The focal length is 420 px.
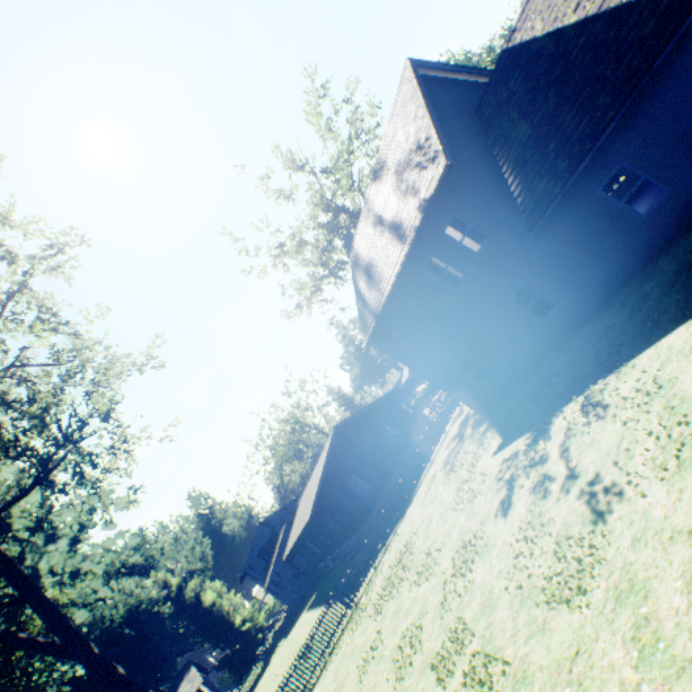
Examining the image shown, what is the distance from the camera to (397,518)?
2394 centimetres

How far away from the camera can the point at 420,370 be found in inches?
856

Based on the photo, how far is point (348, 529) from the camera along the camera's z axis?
96.8 ft

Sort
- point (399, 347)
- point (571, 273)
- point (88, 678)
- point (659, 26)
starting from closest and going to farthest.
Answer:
point (659, 26), point (571, 273), point (399, 347), point (88, 678)

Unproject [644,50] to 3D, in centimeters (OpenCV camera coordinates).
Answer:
(709, -697, 980)

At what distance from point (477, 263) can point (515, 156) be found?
12.4 feet

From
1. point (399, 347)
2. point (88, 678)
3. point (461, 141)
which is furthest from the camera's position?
point (88, 678)

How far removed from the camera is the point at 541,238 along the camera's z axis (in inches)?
545

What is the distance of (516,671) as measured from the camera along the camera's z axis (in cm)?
641

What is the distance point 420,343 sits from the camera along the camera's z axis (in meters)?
20.4

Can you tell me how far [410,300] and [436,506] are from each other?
919 cm

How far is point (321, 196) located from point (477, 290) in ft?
65.5

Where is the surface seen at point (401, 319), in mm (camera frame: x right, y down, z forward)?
(2750, -1229, 20097)

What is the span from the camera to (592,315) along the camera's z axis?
1402 centimetres

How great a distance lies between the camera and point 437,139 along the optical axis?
14.5 metres

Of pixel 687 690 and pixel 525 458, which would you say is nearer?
pixel 687 690

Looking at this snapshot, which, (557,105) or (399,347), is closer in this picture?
(557,105)

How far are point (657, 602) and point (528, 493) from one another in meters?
5.38

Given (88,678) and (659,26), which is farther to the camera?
(88,678)

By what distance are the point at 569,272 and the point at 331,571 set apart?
36.2 metres

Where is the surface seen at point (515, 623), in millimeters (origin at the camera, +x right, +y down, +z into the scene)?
(3131, 5083, 7255)

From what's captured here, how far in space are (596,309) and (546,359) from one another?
274cm

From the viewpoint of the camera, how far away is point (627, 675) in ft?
15.0
